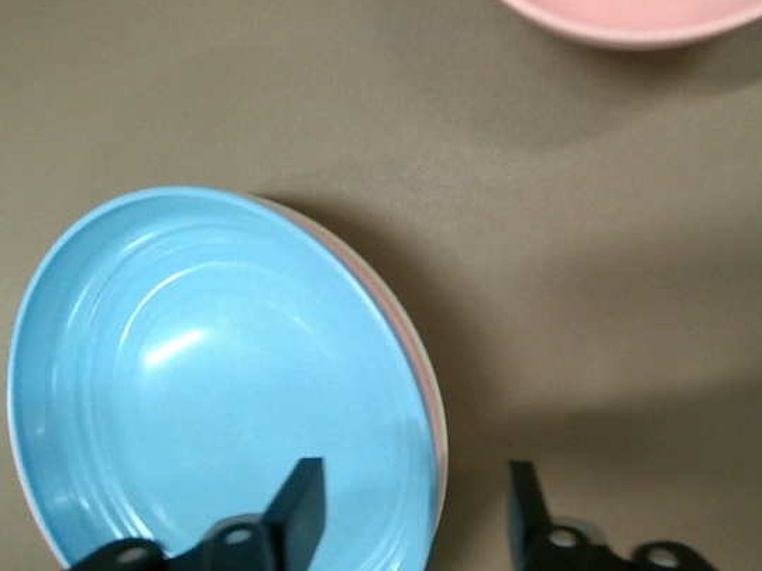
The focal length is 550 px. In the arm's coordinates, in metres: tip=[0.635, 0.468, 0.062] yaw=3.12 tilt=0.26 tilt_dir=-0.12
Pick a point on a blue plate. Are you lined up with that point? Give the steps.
Blue plate: at (199, 348)
Going straight down, the gripper lands at: (444, 453)
Gap right in the image ≈ -0.119 m
Gap up in the image ≈ 0.029 m
Image right, in the arm's axes = (cos(yaw), sin(yaw)) = (cos(3.12), sin(3.12)) = (-1.000, 0.022)
Image up, in the arm's axes = (-sin(yaw), cos(yaw)) = (-0.022, -1.000)
Move = gap right · image right + gap up · image up = -0.119 · (-1.000, 0.022) + 0.029 · (-0.022, -1.000) = (0.118, -0.032) m
Goal = tip + move = (0.635, 0.468) + (0.118, -0.032) = (0.753, 0.436) m
Length of the move = √(0.118² + (-0.032)²) = 0.122 m
Lined up (within 0.02 m)? 0.122 ≥ 0.02, so no
